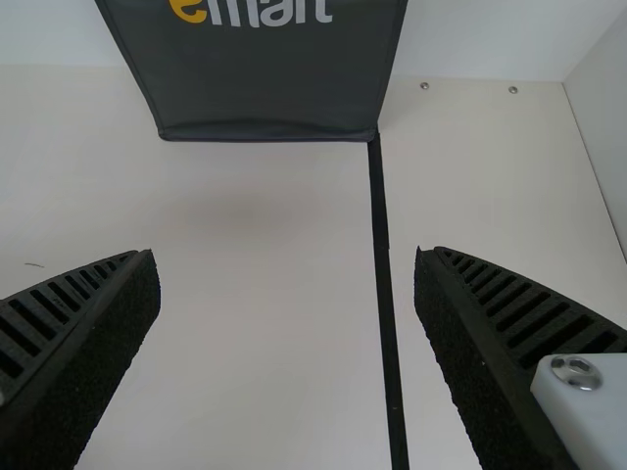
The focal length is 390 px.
Query: Estimate the camera's range to pixel (15, 131). Answer in a sentence.
Result: I'd say 0.520 metres.
Query: Please compute the straight-line distance between pixel (232, 221) and pixel (368, 190). Answer in a sentence.
Result: That's roughly 0.179 metres.
Query: What's the depth of pixel (112, 75) in this frame? Tell me briefly.
Result: 0.569 metres from the camera.
Query: At what distance from the camera does pixel (232, 221) appear? Tell me briefly.
Result: 0.475 metres from the camera.
Query: For this image, is the camera closer to pixel (368, 190) or not, when compared with pixel (325, 422)? (yes/no)
Result: no
Query: Tell me the distance between the camera and pixel (357, 318). Answer in a sentence.
Result: Pixel (357, 318) sits about 0.431 metres away.
Query: Determine whether pixel (34, 405) is located at a distance greater than 0.03 metres from the camera. (yes/no)
Result: yes
